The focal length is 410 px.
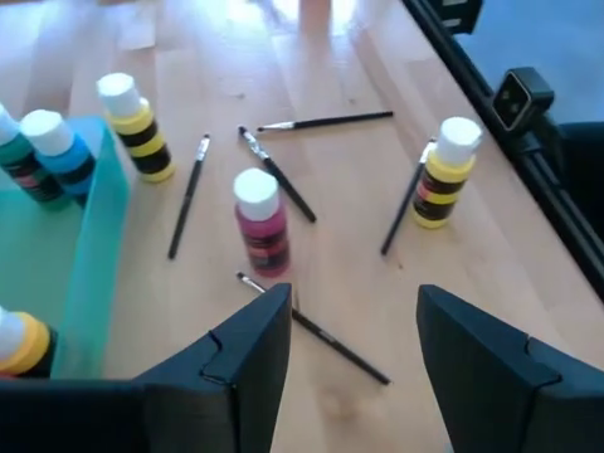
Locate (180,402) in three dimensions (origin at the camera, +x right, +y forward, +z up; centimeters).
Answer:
(-1.2, 4.2, -1.8)

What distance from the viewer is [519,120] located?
0.375 m

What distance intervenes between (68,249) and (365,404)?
0.272 m

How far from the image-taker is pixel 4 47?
0.509 meters

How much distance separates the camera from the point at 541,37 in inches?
74.35

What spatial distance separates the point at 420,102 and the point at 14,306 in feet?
1.378

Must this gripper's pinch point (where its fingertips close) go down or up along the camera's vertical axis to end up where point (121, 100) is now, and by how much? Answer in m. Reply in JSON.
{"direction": "up", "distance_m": 0.116}

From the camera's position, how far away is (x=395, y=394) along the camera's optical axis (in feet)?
0.912

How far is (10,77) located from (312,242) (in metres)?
0.414

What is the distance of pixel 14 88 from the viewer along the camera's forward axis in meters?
0.467

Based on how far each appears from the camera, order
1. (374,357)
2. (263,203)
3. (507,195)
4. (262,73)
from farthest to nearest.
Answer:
(262,73) > (507,195) > (374,357) > (263,203)

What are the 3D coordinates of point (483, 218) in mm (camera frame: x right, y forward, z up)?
(161, 354, 7)

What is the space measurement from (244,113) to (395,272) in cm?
23.2

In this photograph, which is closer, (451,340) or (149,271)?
(451,340)

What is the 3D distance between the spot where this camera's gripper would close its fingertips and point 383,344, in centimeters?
20.5

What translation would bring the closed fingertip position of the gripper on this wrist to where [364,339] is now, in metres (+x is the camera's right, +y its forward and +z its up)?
(0.032, 0.191, -0.063)

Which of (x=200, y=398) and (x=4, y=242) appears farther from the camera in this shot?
(x=4, y=242)

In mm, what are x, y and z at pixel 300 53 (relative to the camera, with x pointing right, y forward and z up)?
(-2, 487, 206)

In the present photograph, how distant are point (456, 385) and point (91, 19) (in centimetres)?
62.9

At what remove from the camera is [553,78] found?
1720 mm

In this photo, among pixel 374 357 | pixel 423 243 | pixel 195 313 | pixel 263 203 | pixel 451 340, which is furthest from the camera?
pixel 423 243

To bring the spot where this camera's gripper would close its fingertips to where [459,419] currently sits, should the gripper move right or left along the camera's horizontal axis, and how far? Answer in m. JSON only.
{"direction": "right", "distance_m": 0.018}

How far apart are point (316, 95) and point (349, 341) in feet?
0.894

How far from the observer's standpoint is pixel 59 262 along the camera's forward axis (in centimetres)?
34.4

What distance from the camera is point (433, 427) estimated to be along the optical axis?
26.6 cm

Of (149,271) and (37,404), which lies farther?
(149,271)

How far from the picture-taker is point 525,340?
71mm
